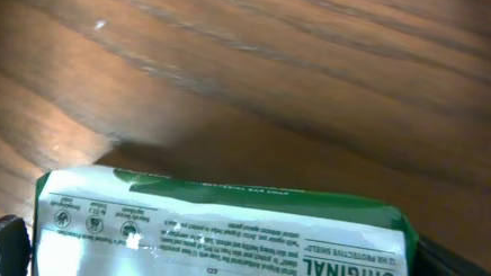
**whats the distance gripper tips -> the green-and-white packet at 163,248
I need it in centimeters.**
It's 1.7 centimeters.

